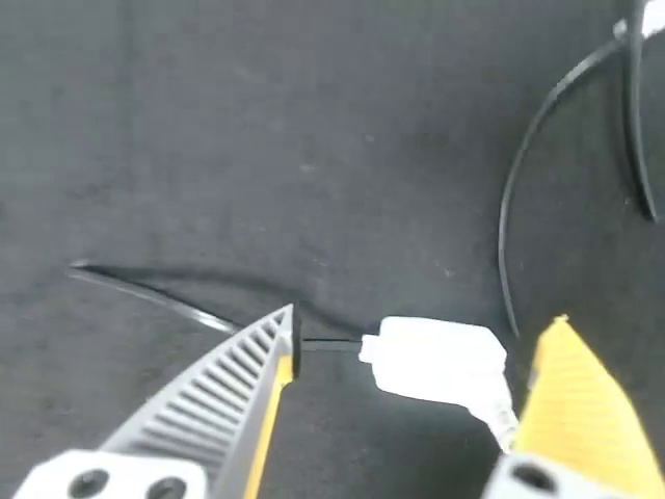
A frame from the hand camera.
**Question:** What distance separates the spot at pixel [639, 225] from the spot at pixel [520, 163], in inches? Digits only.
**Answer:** 2

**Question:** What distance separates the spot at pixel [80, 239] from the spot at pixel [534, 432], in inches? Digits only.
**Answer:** 7

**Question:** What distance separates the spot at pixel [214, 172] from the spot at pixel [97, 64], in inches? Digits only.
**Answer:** 2

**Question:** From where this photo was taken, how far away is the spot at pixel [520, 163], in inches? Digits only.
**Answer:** 7

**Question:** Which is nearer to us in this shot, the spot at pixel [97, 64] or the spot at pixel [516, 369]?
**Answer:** spot at pixel [97, 64]

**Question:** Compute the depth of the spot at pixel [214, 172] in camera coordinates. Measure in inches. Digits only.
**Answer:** 7

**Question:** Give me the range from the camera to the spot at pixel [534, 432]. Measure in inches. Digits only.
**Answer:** 3

